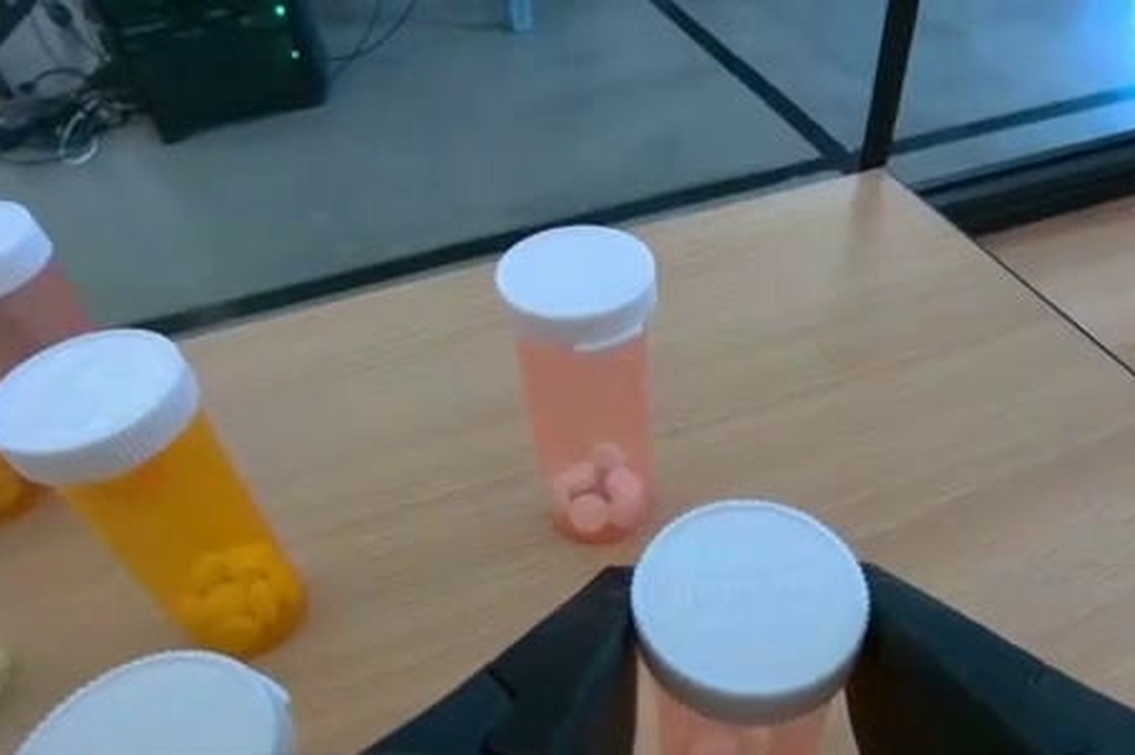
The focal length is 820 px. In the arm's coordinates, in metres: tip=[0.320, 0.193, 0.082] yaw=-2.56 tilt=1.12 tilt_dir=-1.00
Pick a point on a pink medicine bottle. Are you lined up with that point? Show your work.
Pink medicine bottle: at (736, 693)
Going straight down, the gripper lands at: (737, 602)
Error right in the image ≈ -0.002 m
Error up in the image ≈ -0.021 m
Image right, in the arm's axes = (cos(yaw), sin(yaw)) = (cos(-2.56), sin(-2.56)) = (-0.836, -0.549)
Image up, in the arm's axes = (-sin(yaw), cos(yaw)) = (0.549, -0.836)
Move = error right × image right + error up × image up = -0.002 × (-0.836, -0.549) + (-0.021) × (0.549, -0.836) = (-0.010, 0.019) m
Goal = tip + move = (0.320, 0.193) + (-0.010, 0.019) = (0.310, 0.212) m
Distance to move = √((-0.010)² + 0.019²) = 0.021 m
Lined up (within 0.02 m)? 0.021 ≥ 0.02, so no
